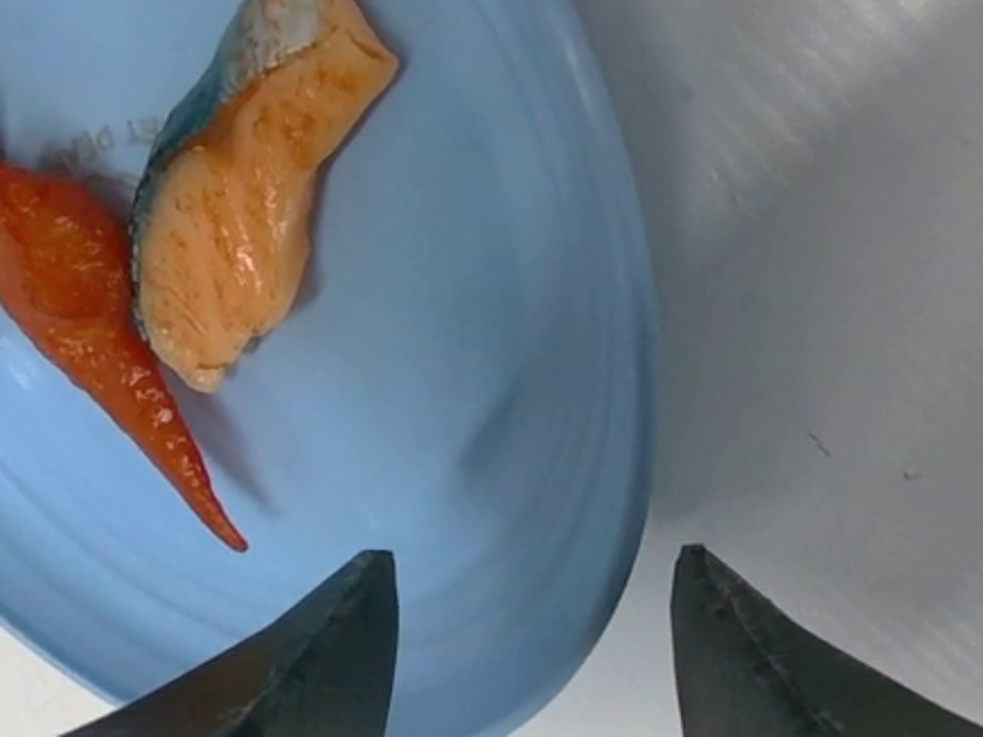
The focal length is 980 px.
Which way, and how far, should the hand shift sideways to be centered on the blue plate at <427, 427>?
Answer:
2 centimeters left
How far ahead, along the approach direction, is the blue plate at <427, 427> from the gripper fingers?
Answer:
around 3 centimeters
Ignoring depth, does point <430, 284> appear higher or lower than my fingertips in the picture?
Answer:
higher
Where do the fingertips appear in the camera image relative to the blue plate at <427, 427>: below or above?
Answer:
below
